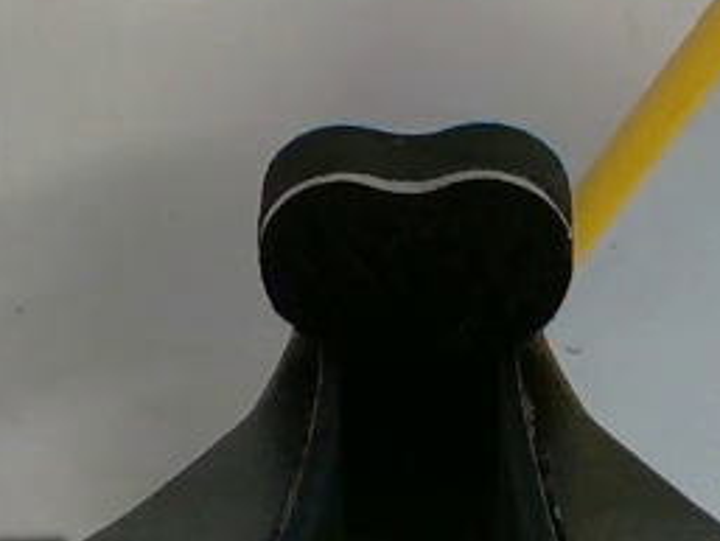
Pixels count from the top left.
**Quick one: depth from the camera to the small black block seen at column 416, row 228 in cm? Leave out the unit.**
12.9

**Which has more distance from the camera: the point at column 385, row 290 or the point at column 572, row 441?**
point at column 385, row 290

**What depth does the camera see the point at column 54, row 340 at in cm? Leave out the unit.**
22.8

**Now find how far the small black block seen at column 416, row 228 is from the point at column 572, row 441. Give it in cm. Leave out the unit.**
3.7

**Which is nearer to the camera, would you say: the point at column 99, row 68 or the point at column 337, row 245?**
point at column 337, row 245

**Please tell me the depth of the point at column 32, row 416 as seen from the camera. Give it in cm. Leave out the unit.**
22.6

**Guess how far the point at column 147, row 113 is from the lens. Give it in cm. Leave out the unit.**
23.7

